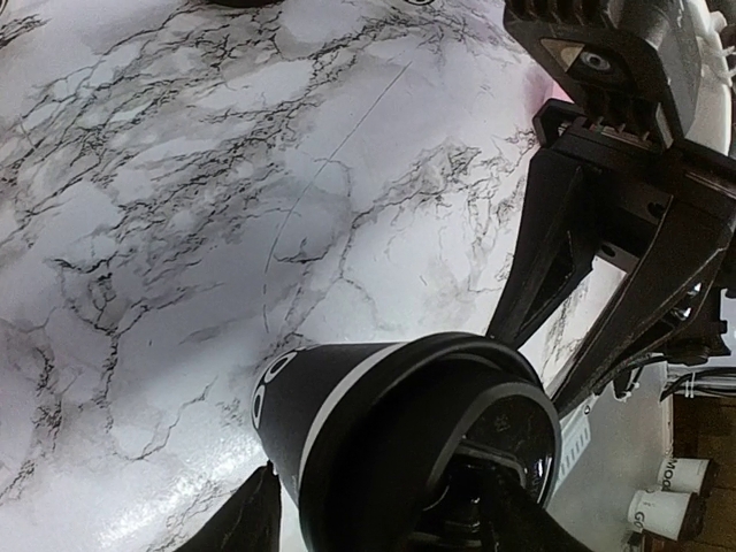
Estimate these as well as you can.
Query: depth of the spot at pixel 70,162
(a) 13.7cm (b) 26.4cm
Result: (a)
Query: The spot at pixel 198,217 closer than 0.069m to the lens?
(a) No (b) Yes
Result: (a)
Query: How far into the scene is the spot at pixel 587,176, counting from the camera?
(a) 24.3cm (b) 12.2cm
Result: (b)
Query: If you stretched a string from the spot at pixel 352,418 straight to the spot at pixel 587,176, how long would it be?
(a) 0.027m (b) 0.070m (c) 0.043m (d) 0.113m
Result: (d)
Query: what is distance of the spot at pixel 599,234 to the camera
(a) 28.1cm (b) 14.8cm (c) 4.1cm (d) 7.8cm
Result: (b)
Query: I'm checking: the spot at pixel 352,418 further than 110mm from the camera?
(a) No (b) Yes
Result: (a)
